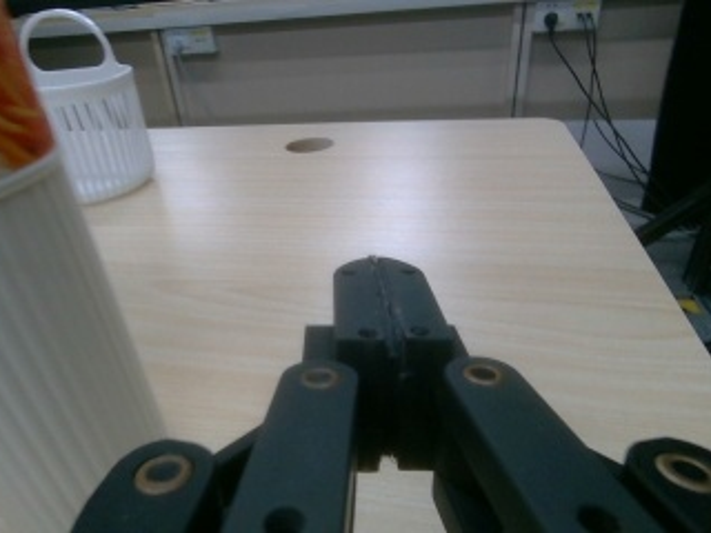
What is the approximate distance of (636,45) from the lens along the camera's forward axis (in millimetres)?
1444

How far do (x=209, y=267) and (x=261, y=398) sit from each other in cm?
12.1

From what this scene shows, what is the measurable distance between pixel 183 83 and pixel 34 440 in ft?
6.25

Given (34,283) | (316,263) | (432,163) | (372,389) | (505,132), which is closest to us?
(372,389)

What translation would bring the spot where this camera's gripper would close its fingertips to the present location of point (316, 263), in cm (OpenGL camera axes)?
(-2.7, 0.9, -18.0)

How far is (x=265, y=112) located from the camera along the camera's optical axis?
5.879 feet

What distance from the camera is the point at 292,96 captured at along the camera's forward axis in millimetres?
1741

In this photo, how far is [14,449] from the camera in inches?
4.66

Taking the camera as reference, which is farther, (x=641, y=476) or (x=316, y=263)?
(x=316, y=263)

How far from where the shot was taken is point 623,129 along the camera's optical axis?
1.56m

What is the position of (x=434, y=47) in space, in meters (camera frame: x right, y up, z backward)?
(0.252, 0.704, -1.564)

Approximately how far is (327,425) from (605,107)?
5.765 ft

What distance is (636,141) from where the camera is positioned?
1.54 metres

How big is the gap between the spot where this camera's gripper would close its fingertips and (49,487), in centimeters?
10.3

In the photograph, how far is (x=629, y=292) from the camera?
0.25 meters

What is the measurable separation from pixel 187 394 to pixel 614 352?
185mm

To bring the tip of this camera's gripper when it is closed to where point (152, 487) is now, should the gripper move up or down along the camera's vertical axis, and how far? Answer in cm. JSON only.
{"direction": "down", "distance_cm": 1.8}

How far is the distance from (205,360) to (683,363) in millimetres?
206

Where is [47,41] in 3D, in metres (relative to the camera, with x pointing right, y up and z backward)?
(-1.113, 0.816, -1.677)

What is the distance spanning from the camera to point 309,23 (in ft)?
5.22

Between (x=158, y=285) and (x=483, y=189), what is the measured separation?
238 millimetres

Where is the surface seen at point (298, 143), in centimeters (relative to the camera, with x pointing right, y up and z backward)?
(-5.9, 12.8, -49.8)

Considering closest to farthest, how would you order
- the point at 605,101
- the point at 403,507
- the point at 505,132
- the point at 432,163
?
1. the point at 403,507
2. the point at 432,163
3. the point at 505,132
4. the point at 605,101

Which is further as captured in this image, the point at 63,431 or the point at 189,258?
the point at 189,258

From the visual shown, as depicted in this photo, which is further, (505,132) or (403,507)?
(505,132)

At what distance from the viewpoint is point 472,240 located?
0.991 ft

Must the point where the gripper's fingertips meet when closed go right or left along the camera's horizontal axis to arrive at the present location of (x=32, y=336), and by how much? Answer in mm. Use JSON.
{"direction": "left", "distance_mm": 80}
